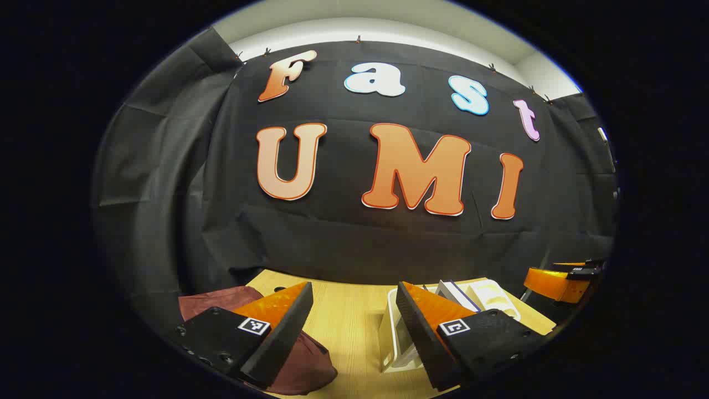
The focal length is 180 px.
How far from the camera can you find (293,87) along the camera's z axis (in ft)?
1.889

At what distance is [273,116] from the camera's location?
59.3 cm

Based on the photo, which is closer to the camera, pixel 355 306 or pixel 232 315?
pixel 232 315

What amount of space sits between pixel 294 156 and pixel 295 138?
0.079 meters

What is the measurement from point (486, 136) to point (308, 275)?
0.984 meters

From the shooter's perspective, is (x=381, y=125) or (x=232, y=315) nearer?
(x=232, y=315)

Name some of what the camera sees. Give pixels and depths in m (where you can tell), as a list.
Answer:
- white book rack [390, 332]: 0.268 m
- maroon schoolbag [302, 366]
- light wooden table [346, 321]: 0.444 m

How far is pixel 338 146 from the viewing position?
57.9 centimetres

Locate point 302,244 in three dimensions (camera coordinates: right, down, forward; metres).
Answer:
(-0.196, 0.175, 0.648)

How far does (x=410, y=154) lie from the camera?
55.5 centimetres

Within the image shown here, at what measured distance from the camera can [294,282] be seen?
64.6 centimetres

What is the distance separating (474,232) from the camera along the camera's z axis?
589 millimetres

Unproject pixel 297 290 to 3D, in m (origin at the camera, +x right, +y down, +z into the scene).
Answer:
(-0.044, 0.079, 0.122)

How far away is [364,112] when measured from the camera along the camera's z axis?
1.837 feet

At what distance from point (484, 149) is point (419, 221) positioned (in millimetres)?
423

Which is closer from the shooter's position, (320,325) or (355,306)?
(320,325)

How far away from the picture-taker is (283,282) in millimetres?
630

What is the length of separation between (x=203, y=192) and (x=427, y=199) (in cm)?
92.0
